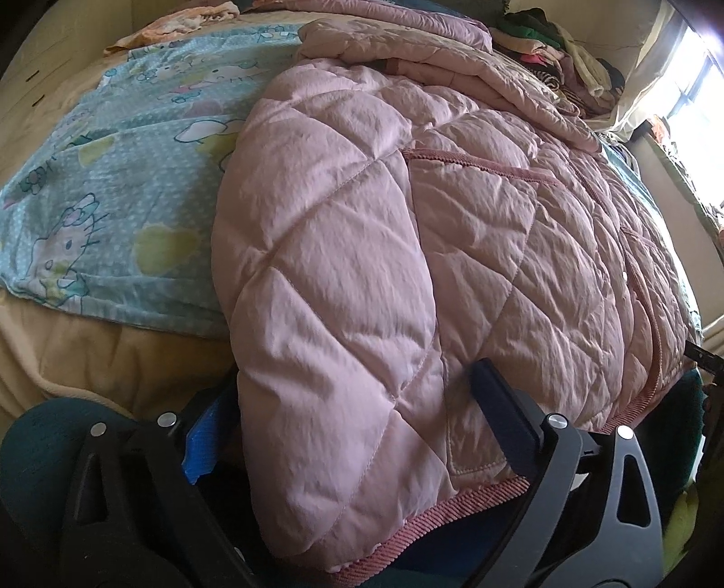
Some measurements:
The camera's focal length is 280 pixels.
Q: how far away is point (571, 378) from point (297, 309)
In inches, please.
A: 5.0
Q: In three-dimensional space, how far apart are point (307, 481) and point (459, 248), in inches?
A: 4.2
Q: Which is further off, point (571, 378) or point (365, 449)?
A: point (571, 378)
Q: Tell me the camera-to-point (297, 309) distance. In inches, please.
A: 3.2
